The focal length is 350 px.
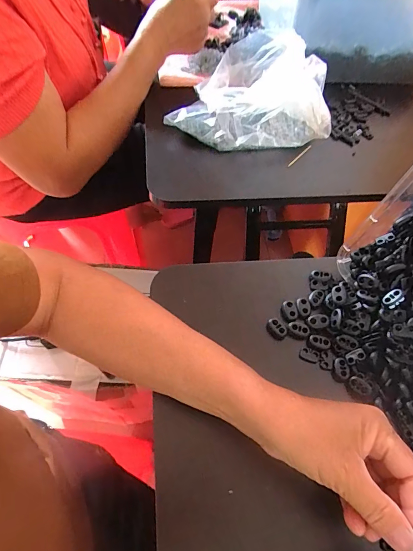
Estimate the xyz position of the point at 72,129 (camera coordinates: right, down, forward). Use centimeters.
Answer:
(-18.6, -20.3, 48.4)

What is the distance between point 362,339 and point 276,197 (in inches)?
8.17

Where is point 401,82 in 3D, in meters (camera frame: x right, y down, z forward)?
(0.336, -0.332, 0.603)

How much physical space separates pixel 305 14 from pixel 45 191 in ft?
1.466

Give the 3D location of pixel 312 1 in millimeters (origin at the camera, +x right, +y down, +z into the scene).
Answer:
(138, -357, 457)

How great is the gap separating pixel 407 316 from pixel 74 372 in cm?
52.4

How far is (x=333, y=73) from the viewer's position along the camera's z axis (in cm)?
56.3

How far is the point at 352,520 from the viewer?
238 mm

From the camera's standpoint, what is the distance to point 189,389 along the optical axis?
0.274 m

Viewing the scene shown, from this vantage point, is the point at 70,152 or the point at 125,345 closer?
the point at 125,345

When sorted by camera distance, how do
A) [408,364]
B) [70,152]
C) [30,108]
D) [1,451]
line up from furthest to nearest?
[70,152]
[30,108]
[408,364]
[1,451]

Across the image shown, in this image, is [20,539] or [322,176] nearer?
[20,539]

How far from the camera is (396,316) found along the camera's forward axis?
326 mm

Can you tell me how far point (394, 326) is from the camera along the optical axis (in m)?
0.321

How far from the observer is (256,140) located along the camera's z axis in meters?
0.479

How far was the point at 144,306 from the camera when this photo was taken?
0.294 meters

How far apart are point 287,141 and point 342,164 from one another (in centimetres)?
8.3

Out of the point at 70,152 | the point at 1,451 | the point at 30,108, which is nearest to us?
the point at 1,451

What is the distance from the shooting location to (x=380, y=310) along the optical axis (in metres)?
0.334

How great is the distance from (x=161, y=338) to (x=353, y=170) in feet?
1.211

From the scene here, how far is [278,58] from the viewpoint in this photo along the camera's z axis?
18.26 inches

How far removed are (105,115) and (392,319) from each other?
457 millimetres

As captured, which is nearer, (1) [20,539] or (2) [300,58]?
(1) [20,539]
